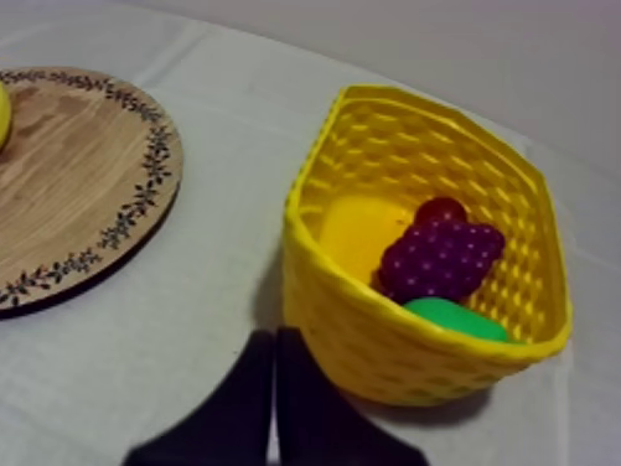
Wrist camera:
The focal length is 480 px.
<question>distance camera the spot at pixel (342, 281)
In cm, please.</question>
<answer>21.9</answer>
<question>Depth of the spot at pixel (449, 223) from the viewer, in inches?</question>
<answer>13.4</answer>
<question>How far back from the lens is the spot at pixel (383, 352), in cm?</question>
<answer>23.5</answer>
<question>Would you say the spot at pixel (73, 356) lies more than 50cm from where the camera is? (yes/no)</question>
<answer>no</answer>
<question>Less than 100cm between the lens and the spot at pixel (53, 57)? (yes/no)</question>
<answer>yes</answer>
